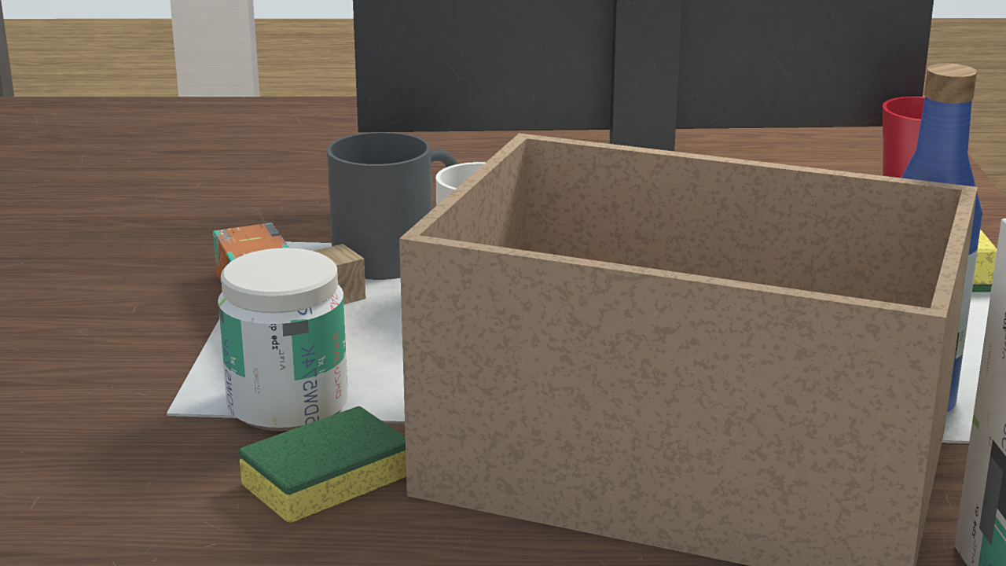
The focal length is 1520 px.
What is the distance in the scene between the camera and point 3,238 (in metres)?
1.309

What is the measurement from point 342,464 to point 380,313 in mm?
267

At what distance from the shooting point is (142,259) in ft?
4.156

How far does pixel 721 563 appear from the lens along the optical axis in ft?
2.839

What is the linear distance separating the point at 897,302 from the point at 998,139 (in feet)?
11.670

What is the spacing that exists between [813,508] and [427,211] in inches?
19.45

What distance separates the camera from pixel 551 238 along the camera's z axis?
41.01 inches

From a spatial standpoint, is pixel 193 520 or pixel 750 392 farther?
pixel 193 520

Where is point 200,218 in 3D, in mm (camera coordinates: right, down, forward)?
(-270, -58, 1353)

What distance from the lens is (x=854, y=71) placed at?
133.5 cm

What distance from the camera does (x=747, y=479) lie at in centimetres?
83.9

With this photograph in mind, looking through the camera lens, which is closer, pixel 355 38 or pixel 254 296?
pixel 254 296

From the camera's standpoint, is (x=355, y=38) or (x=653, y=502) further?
(x=355, y=38)

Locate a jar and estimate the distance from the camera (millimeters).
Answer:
(283, 338), 966 millimeters

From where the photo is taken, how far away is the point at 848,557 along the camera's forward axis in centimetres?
83.6

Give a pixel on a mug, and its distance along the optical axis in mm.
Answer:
(380,194), 1194 mm

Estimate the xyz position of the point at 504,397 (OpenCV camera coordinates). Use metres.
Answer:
(0.001, 0.066, 0.874)

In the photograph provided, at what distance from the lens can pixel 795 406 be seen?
811mm

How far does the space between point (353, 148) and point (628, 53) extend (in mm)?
249
